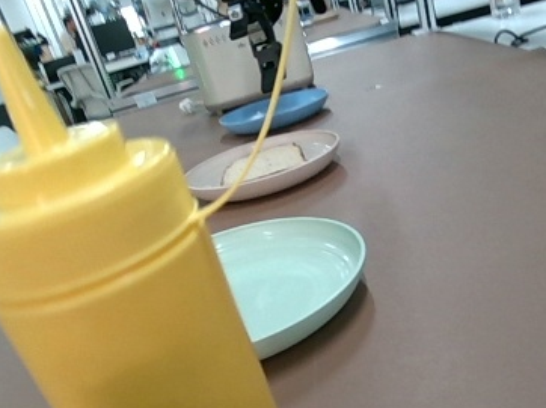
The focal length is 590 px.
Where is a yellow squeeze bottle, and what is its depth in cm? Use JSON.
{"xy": [85, 241], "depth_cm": 13.6}
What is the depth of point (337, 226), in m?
0.456
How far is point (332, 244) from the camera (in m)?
0.452
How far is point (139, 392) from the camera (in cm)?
15.6
